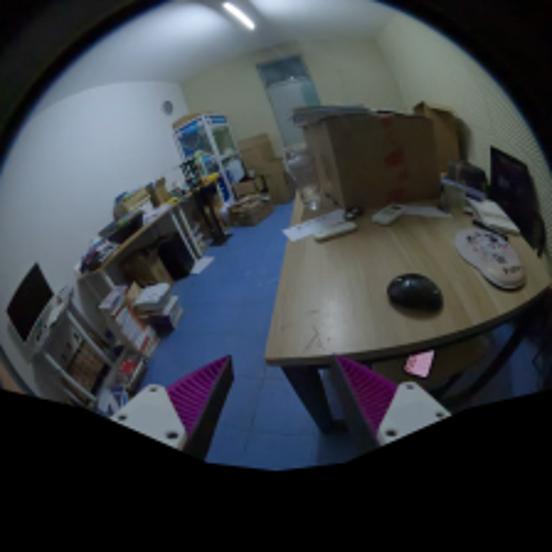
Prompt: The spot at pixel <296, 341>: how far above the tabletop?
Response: Measured up from the tabletop, the spot at pixel <296, 341> is at 0.000 m.

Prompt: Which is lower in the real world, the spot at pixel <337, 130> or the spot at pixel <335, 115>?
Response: Of the spot at pixel <337, 130> and the spot at pixel <335, 115>, the spot at pixel <337, 130> is lower.

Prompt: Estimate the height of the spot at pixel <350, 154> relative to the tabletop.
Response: Measured up from the tabletop, the spot at pixel <350, 154> is at 0.187 m.

